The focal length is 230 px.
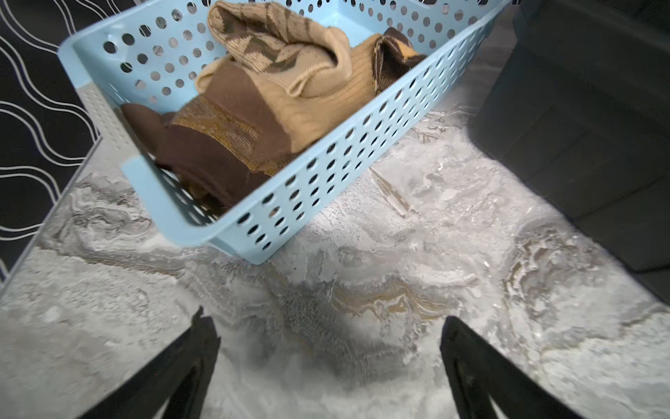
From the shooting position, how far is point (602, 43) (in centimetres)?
11.3

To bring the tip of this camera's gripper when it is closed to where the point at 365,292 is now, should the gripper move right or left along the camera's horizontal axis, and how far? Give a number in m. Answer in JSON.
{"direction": "right", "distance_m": 0.025}

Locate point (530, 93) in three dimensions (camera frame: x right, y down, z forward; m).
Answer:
(0.133, -0.065, 0.155)

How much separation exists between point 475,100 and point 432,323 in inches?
8.38

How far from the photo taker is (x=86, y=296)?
172mm

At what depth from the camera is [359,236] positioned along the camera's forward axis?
0.184m

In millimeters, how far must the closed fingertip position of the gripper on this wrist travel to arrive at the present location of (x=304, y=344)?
71

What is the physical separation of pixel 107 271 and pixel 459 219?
0.277m

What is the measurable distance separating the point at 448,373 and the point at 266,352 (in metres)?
0.110

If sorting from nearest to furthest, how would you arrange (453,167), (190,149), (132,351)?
(190,149) → (132,351) → (453,167)

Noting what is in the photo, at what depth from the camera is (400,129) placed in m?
0.200

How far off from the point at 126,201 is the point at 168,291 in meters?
0.092

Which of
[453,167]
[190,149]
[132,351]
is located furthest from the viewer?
[453,167]

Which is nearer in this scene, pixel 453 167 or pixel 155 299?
pixel 155 299

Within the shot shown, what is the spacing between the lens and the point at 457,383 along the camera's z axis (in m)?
0.085

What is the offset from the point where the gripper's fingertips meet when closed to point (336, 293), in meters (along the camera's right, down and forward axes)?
(0.005, 0.013, 0.070)

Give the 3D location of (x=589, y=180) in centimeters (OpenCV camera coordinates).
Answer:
(17.1, -1.1, 15.4)

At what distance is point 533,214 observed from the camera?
18.7cm

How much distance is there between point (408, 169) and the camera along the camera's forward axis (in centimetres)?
21.0

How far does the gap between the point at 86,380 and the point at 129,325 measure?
0.034m

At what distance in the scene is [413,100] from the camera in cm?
17.6

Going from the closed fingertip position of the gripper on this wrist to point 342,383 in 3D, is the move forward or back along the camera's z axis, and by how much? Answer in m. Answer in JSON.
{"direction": "forward", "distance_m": 0.048}

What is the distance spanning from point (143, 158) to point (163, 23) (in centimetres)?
16.0

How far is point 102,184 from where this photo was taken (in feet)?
0.702

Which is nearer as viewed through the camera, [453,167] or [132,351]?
[132,351]

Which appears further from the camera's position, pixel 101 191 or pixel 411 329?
pixel 101 191

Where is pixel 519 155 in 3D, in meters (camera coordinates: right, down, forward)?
(0.151, -0.032, 0.186)
